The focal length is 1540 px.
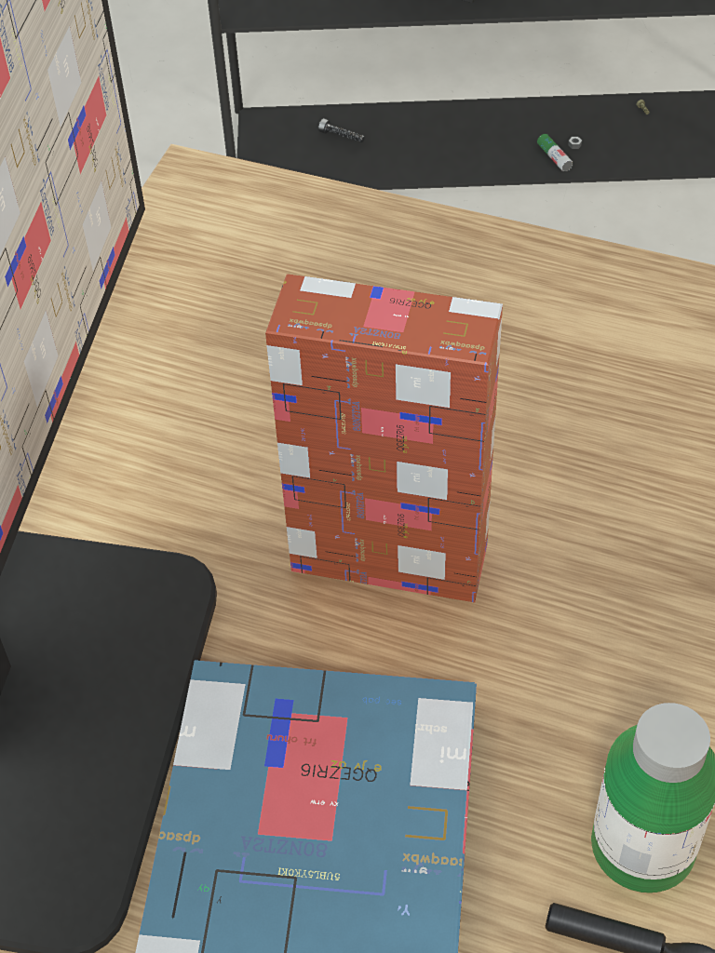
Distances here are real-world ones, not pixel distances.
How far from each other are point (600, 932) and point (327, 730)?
15.3 cm

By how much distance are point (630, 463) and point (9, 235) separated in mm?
366

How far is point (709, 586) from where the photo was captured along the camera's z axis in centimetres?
80.1

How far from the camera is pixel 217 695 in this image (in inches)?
29.11

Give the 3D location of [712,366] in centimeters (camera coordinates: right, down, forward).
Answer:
(20.6, -6.4, 89.5)

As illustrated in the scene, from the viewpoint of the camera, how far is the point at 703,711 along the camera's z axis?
29.74 inches

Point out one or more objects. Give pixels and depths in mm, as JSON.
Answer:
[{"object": "box", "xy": [385, 432], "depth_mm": 705}]

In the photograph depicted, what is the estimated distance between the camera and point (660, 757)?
0.627 m

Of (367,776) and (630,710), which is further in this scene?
(630,710)

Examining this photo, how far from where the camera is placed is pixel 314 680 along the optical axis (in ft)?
2.438

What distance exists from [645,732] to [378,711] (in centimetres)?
14.6

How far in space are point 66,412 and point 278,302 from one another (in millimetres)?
248

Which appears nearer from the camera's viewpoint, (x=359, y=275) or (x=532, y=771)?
(x=532, y=771)

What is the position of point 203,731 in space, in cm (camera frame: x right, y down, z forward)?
(-7.3, 12.0, 72.8)

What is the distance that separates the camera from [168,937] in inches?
26.22

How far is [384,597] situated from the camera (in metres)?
0.802

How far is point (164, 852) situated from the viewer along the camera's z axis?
69.0 centimetres

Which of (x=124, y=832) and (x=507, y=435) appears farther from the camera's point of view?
(x=507, y=435)
